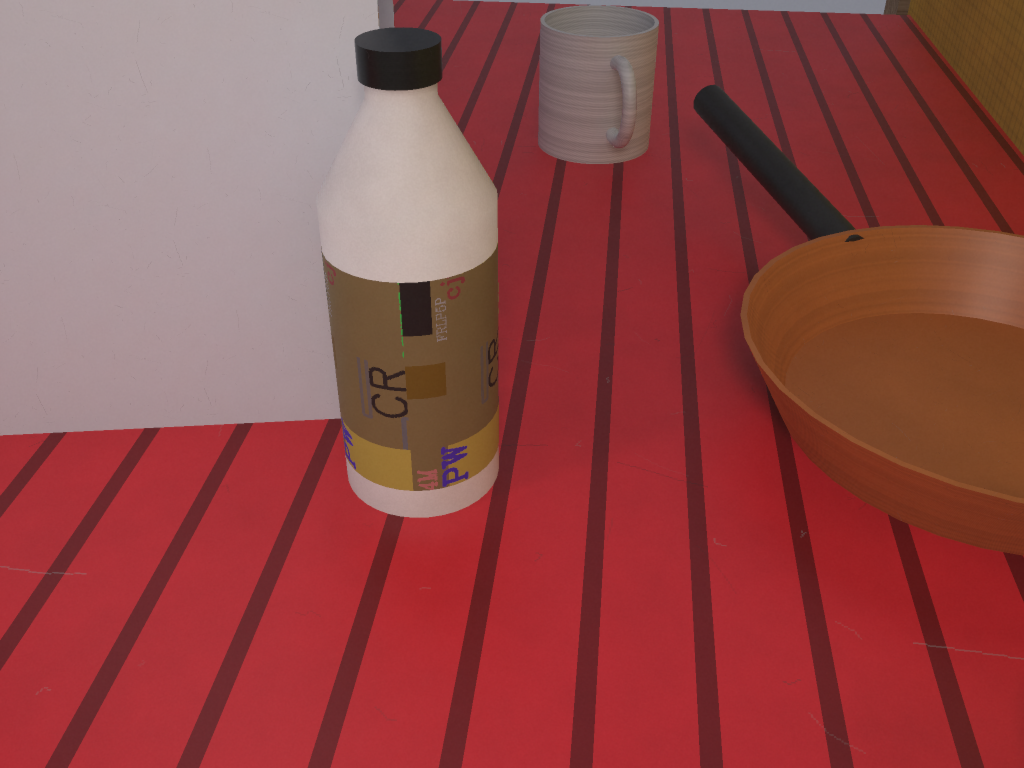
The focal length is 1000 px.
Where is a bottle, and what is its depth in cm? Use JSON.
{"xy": [412, 288], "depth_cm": 36.3}
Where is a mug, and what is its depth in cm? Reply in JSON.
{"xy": [596, 83], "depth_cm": 71.1}
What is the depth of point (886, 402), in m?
0.490
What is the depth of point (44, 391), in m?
0.461
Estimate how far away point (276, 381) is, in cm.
46.9
